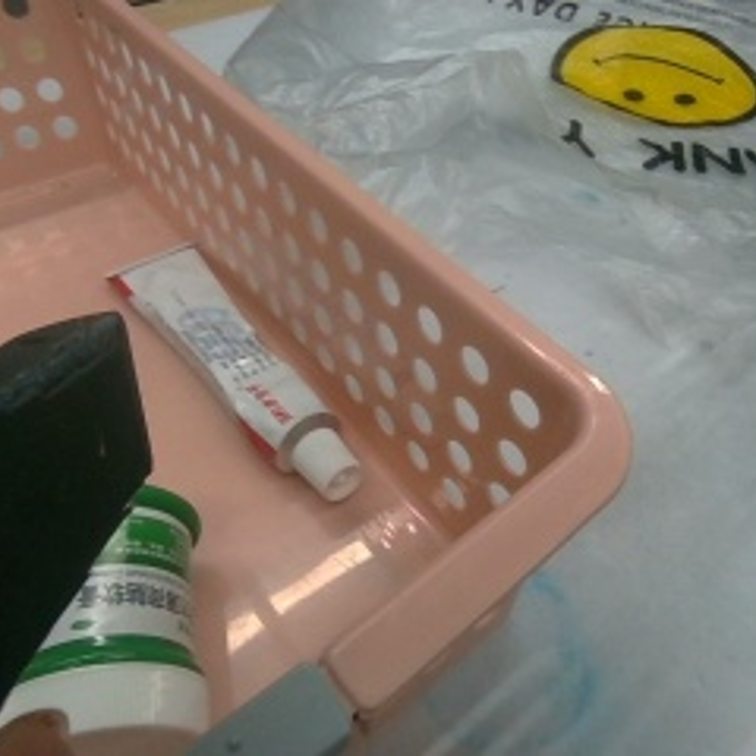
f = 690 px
A grasp on the slim white squeeze tube requires a jaw opening of about 2.1 cm.
The depth at the slim white squeeze tube is 20.7 cm.
